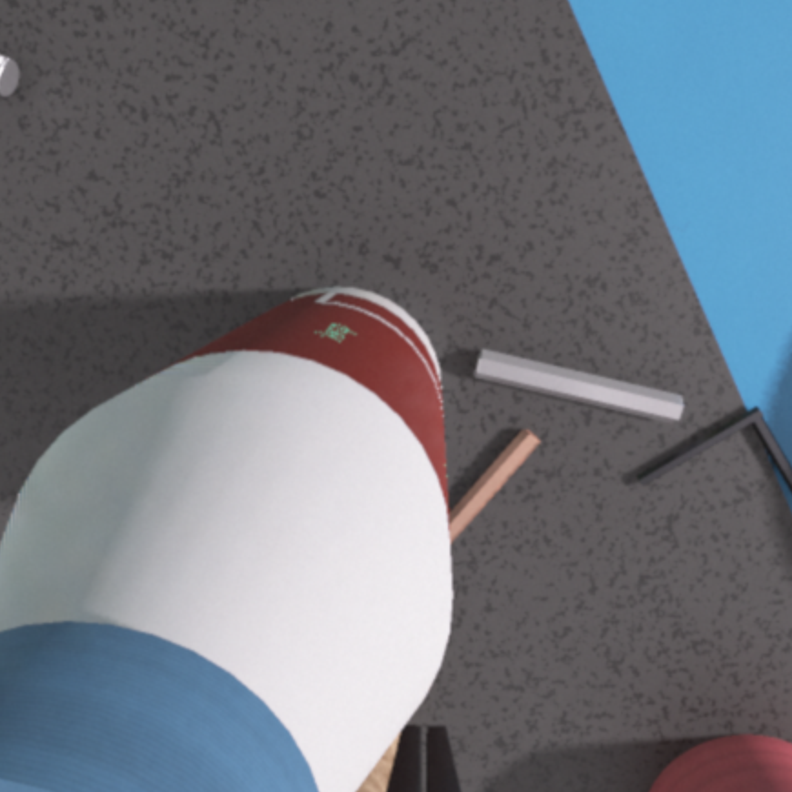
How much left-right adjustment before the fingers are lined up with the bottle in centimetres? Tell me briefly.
Just about 1.6 centimetres to the left.
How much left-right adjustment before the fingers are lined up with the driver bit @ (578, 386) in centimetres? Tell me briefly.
Just about 3.4 centimetres to the right.
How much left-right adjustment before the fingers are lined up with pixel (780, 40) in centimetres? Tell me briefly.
Just about 7.4 centimetres to the right.
